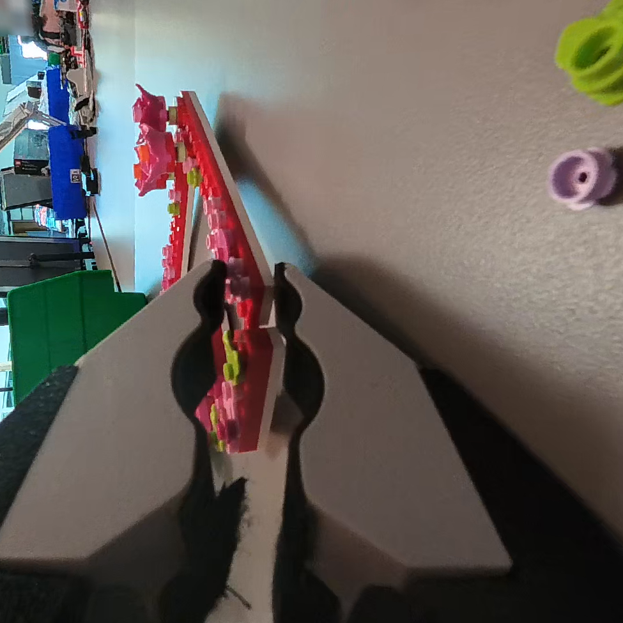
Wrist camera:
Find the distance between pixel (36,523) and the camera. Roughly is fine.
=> approx. 6 centimetres
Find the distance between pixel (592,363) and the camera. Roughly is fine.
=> approx. 8 centimetres
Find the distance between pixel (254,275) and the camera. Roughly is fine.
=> approx. 14 centimetres
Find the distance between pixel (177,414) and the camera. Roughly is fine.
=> approx. 8 centimetres
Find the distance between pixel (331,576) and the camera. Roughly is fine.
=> approx. 7 centimetres
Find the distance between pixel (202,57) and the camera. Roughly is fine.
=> approx. 23 centimetres
